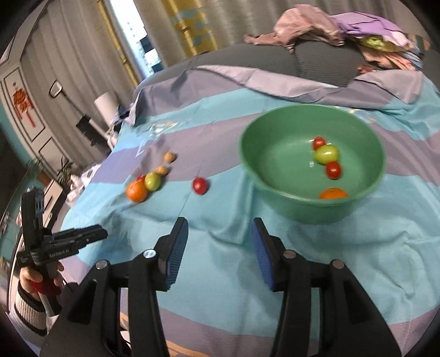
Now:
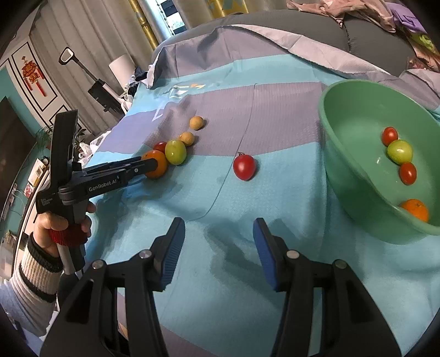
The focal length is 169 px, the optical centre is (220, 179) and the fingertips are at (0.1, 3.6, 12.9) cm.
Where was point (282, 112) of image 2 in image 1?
[229, 143]
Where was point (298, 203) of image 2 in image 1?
[231, 205]
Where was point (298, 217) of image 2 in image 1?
[229, 213]
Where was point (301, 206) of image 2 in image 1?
[232, 206]
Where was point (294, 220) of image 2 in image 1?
[227, 215]
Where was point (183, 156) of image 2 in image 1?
[158, 184]
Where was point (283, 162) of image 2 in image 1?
[225, 179]
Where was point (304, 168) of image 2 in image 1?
[237, 182]
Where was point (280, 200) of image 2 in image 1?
[220, 205]
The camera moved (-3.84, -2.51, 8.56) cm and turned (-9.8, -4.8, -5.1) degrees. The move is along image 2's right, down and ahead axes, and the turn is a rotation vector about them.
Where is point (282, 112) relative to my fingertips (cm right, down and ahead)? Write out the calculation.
Same point in image 1: (229, 143)
Lens distortion: too large to triangulate
Depth ≈ 23.3 cm
Right of the camera ≈ 9.4 cm
Down from the camera ≈ -10.3 cm
Offset = (right, down, depth) - fingertips = (9.4, -10.3, 23.3) - (0.1, 3.6, 12.9) = (9.3, -13.9, 10.4) cm
If I closed now, would that point be between the fingertips? no
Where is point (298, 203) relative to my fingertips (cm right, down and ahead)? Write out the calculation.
Same point in image 1: (231, 205)
Lens distortion: too large to triangulate
Depth ≈ 13.7 cm
Right of the camera ≈ 6.8 cm
Down from the camera ≈ 2.1 cm
Offset = (right, down, depth) - fingertips = (6.8, 2.1, 13.7) - (0.1, 3.6, 12.9) = (6.7, -1.5, 0.8) cm
If I closed now, would that point be between the fingertips? no
